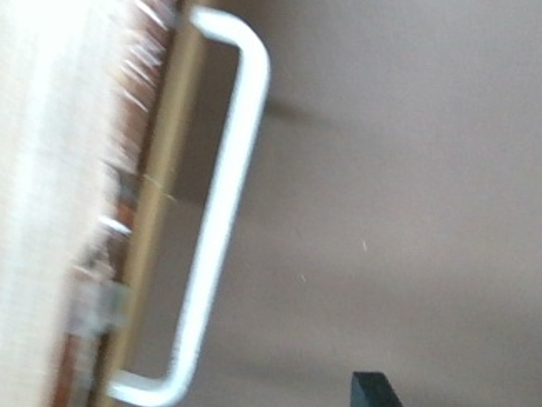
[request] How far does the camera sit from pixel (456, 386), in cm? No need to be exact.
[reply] About 41 centimetres
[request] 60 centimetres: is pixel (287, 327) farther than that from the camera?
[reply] No
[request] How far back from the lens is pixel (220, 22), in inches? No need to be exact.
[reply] About 10 inches
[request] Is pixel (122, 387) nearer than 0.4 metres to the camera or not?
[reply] Yes
